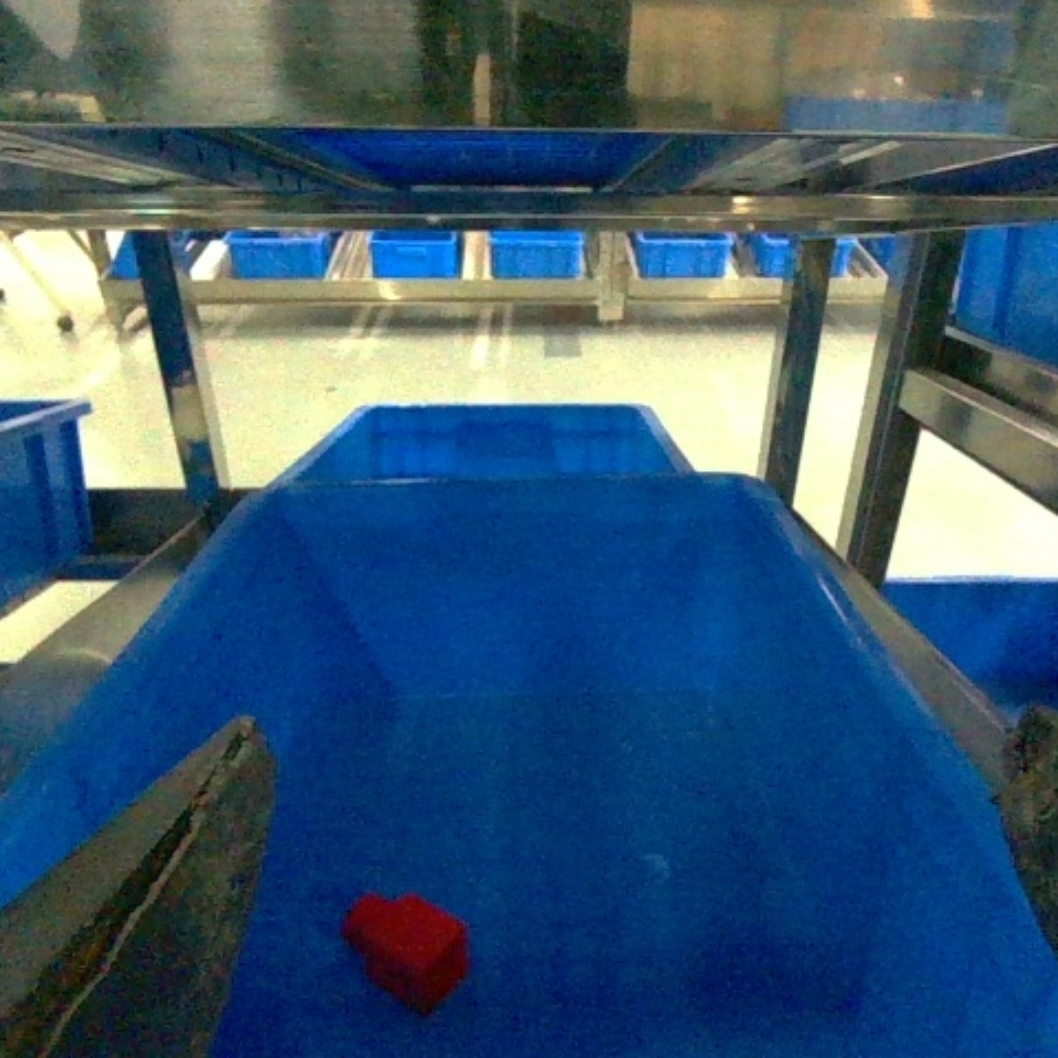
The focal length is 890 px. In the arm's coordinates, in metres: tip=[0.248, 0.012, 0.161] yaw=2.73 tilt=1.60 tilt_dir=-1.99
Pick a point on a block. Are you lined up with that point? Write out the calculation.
Block: pixel (406, 948)
Where the gripper would land, going straight down: below the picture
Offset right in the picture ≈ -0.078 m
Offset up in the picture ≈ 0.188 m
Picture right, in the arm's axes = (cos(yaw), sin(yaw)) = (cos(2.73), sin(2.73)) = (-0.916, 0.400)
Picture up, in the arm's axes = (-sin(yaw), cos(yaw)) = (-0.400, -0.916)
Move = offset right · picture right + offset up · picture up = -0.078 · (-0.916, 0.400) + 0.188 · (-0.400, -0.916) = (-0.004, -0.203) m
Target = tip + move = (0.248, 0.012) + (-0.004, -0.203) = (0.244, -0.191) m
Length of the move = √((-0.004)² + (-0.203)²) = 0.203 m
Lined up (within 0.02 m)? 0.203 ≥ 0.02, so no
